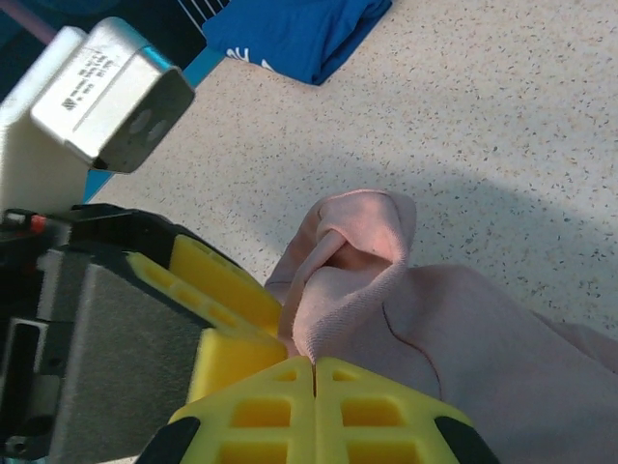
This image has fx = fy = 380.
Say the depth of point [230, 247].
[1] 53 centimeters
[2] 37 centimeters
2
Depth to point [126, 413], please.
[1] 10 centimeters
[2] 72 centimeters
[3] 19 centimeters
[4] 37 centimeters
1
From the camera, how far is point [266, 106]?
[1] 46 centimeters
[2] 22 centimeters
1
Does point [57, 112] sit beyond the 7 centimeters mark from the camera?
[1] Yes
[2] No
1
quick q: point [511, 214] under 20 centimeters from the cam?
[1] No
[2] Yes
1
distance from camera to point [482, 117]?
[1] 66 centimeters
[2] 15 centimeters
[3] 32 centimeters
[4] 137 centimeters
3
